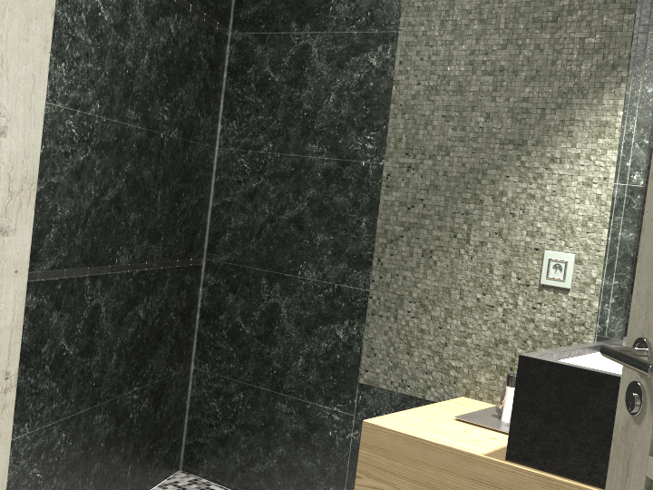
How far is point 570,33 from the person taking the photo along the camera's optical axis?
2.87m

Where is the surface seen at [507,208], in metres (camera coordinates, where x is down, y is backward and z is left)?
(-0.14, -3.02, -0.70)

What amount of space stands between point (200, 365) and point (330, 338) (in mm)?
846

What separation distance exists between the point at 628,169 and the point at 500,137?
545mm

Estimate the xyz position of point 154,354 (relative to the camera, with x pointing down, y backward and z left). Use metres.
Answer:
(0.49, -3.73, 0.75)

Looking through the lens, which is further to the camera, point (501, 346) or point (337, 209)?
point (337, 209)

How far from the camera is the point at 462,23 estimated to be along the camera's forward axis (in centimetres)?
319

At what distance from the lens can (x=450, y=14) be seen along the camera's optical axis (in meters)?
3.23

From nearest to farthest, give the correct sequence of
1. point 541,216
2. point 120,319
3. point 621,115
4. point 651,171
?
1. point 651,171
2. point 621,115
3. point 541,216
4. point 120,319

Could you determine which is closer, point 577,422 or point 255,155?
point 577,422

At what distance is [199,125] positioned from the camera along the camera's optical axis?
12.7 feet

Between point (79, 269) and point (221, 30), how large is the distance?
4.91 ft

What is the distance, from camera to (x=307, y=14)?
374cm

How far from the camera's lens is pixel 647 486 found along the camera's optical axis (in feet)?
4.27

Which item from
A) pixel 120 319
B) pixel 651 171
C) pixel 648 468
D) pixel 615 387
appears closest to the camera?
pixel 648 468

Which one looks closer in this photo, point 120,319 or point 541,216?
point 541,216

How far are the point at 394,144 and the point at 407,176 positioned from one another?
154 mm

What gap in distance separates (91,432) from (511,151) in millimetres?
1964

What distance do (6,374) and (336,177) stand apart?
2783 mm

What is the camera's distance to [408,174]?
131 inches

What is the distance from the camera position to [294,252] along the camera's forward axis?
374 centimetres

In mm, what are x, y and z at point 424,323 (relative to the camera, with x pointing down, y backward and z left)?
(323, -3244, -402)

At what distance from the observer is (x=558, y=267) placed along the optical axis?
2861 mm
